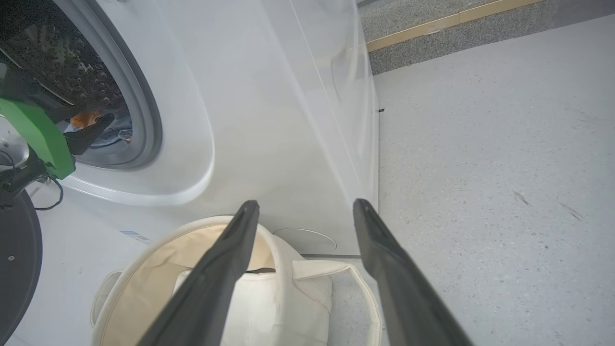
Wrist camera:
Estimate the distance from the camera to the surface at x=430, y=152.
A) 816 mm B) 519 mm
B
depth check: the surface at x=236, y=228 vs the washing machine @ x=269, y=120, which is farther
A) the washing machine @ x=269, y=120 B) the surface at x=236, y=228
A
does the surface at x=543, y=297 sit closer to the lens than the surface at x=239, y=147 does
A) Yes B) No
B
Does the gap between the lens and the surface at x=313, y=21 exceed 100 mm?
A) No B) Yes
B
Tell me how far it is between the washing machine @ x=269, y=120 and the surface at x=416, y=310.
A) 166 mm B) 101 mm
A
